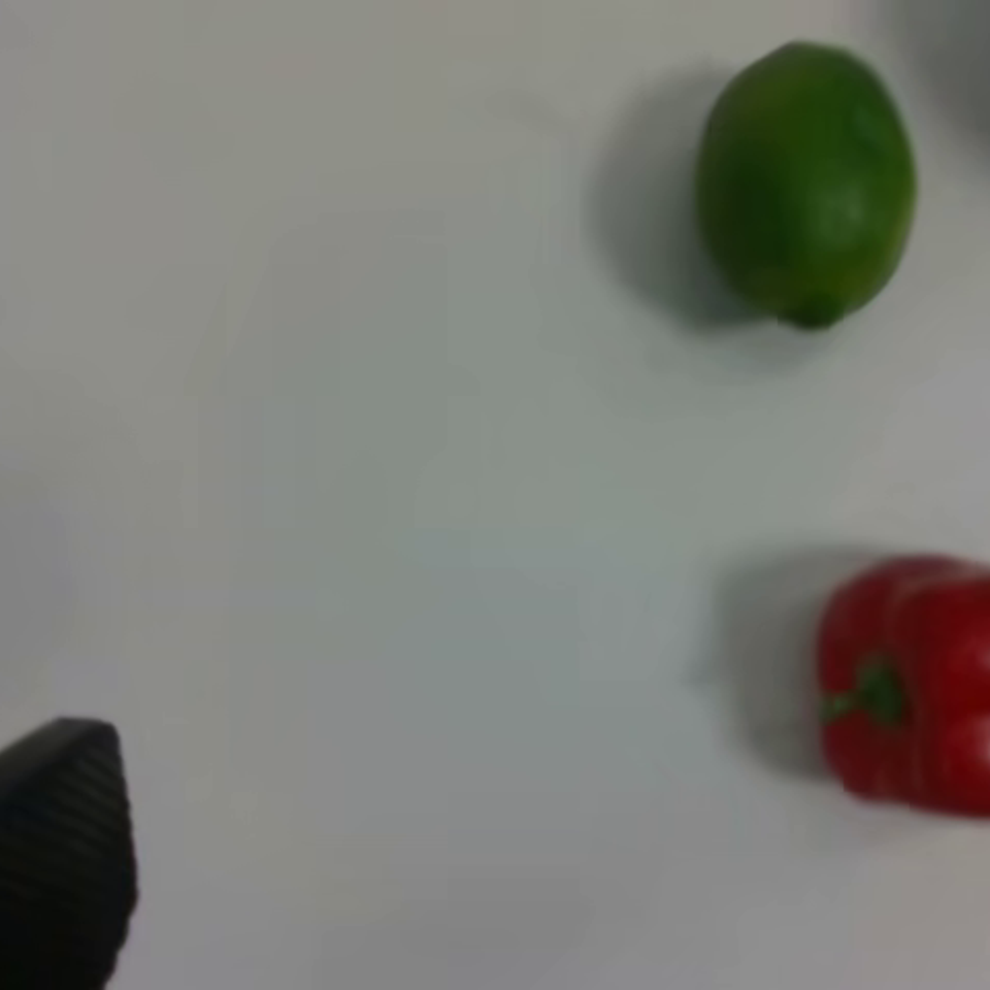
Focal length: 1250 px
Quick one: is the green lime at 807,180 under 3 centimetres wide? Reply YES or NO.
NO.
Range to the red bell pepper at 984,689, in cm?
The red bell pepper at 984,689 sits about 31.6 centimetres away.
